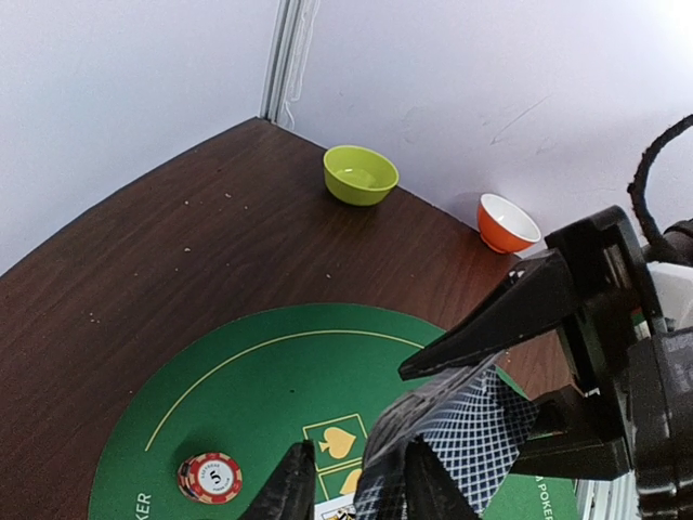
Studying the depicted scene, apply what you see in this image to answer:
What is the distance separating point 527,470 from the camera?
11.7 centimetres

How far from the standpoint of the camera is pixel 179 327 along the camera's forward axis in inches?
13.15

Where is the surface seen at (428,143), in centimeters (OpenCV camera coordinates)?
(12.3, -21.9, 59.6)

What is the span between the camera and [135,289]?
0.344 meters

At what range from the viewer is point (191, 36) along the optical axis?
0.401m

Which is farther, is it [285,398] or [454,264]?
[454,264]

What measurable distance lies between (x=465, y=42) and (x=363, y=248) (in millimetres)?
354

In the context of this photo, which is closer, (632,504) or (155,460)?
(155,460)

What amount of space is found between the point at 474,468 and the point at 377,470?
0.036m

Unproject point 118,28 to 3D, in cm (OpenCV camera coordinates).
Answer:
(-27.6, -28.0, 29.5)

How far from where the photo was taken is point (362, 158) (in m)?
0.556

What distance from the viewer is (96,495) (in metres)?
0.206

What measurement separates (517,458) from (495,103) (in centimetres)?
53.0

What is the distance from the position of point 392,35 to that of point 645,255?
0.544m

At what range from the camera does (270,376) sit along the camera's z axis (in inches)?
12.95

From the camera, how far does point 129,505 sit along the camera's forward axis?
212mm

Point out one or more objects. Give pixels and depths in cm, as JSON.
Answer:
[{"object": "yellow-green bowl", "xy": [361, 174], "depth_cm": 56.2}]

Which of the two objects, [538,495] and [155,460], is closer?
[155,460]
